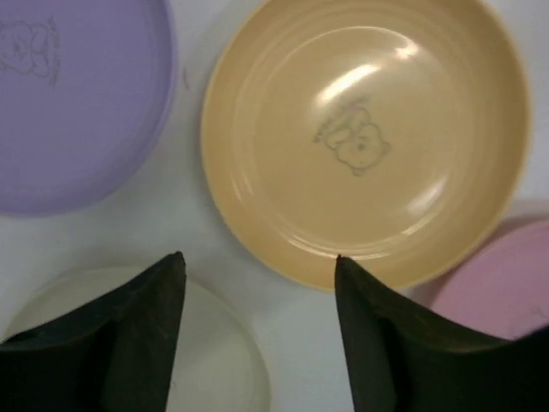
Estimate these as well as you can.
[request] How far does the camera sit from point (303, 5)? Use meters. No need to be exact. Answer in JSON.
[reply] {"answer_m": 0.23}
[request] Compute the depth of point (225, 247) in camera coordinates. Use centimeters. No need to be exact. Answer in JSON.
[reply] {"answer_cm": 27}
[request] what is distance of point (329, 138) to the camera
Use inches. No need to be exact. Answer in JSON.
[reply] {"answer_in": 10}
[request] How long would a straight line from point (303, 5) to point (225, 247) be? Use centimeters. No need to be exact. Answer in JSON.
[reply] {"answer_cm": 16}
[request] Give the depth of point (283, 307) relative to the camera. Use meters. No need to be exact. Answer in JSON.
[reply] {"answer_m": 0.28}
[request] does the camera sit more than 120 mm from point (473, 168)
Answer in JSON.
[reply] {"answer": true}
